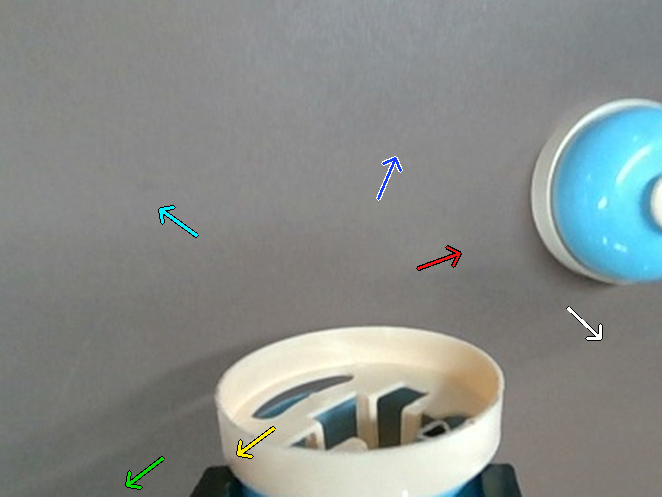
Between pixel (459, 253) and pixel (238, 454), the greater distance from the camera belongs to pixel (459, 253).
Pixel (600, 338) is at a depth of 25.3 centimetres.
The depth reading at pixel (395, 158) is 23.5 centimetres.
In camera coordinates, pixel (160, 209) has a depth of 23.1 centimetres.
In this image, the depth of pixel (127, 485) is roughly 24.5 centimetres.
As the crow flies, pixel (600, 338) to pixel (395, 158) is 10.2 centimetres.
